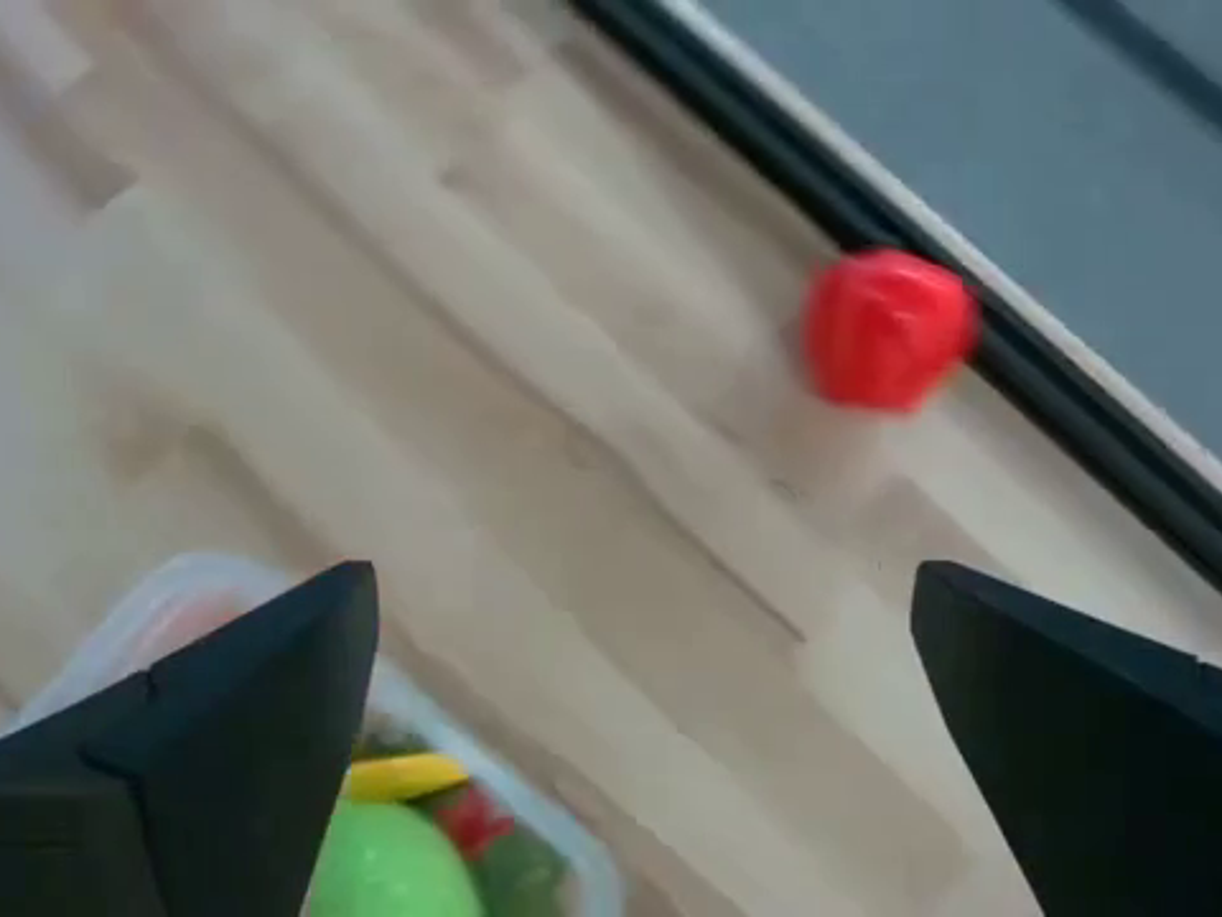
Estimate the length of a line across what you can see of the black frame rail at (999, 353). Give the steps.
Actual size: about 2.6 cm
Edges: (982, 373), (1027, 321)
Size in pixels = sqrt((1027 - 982)^2 + (373 - 321)^2) = 69 px
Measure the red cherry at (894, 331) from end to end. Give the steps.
Actual size: about 5.8 cm
Edges: (805, 331), (976, 331)
Size in pixels = 976 - 805 = 171 px
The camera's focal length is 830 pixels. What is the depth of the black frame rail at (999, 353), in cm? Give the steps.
Distance = focal length * actual size / size in pixels = 830 * 2.6 / 69 = 31.3 cm
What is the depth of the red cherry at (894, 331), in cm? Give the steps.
Distance = focal length * actual size / size in pixels = 830 * 5.8 / 171 = 28.2 cm
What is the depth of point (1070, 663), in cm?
7.9
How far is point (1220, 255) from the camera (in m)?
1.284
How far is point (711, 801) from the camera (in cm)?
29.6
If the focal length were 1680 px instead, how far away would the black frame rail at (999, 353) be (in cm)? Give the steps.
Distance = focal length * actual size / size in pixels = 1680 * 2.6 / 69 = 63.3 cm
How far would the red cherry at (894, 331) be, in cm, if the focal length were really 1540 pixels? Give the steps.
Distance = focal length * actual size / size in pixels = 1540 * 5.8 / 171 = 52.2 cm
